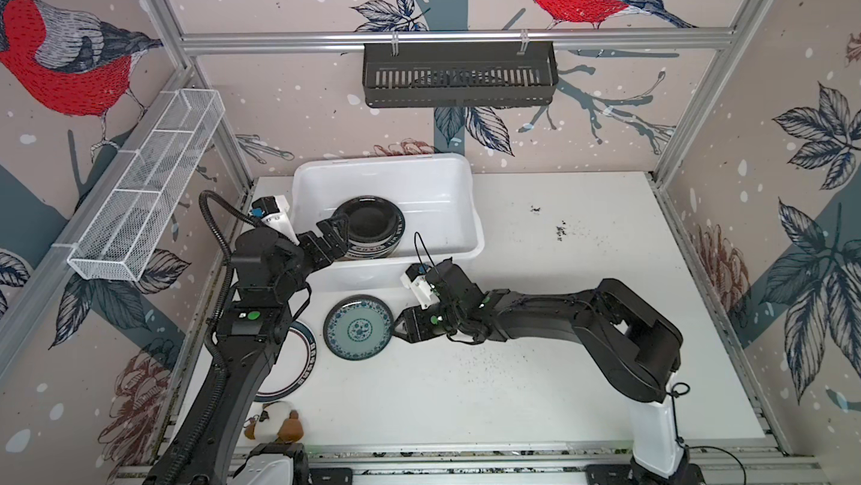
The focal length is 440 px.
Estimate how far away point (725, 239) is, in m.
1.010
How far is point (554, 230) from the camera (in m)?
1.137
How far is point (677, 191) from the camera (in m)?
1.260
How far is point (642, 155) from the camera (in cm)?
125.1
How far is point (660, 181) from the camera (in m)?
1.280
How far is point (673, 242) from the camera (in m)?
1.107
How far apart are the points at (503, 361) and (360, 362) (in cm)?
29.6
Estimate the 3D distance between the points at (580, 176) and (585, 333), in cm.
82.1
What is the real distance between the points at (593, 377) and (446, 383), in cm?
29.2
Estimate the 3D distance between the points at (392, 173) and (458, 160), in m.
0.235
